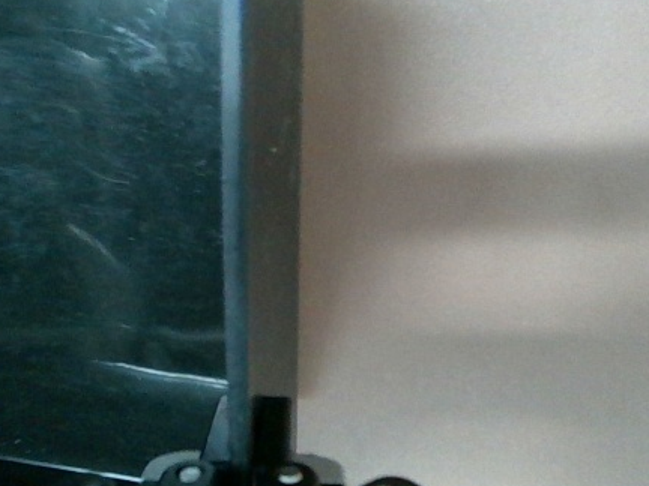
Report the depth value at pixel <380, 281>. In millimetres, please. 243 mm
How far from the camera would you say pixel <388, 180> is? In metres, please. 0.230 m
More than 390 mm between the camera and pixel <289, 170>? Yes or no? No
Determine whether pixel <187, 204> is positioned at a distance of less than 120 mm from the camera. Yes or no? No
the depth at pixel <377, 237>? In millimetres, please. 237 mm
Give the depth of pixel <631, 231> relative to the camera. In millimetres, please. 218 mm
